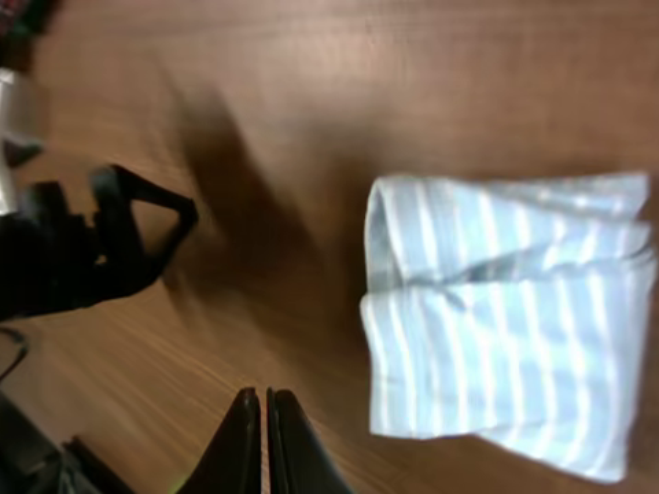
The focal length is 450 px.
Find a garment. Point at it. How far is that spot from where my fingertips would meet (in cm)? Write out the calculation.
Where the fingertips would meet: pixel (272, 409), depth: about 9.5 cm
Garment: pixel (511, 316), depth: about 16.7 cm
Ahead = object depth - fingertip depth = 16.7 - 9.5 = 7.2 cm
Right of the fingertips: about 9.0 cm
Down from the fingertips: about -0.8 cm
Distance = sqrt(ahead^2 + right^2 + down^2) = sqrt(7.2^2 + 9.0^2 + (-0.8)^2) = 11.6 cm
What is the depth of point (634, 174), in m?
0.16
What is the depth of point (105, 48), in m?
0.34
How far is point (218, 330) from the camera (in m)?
0.33
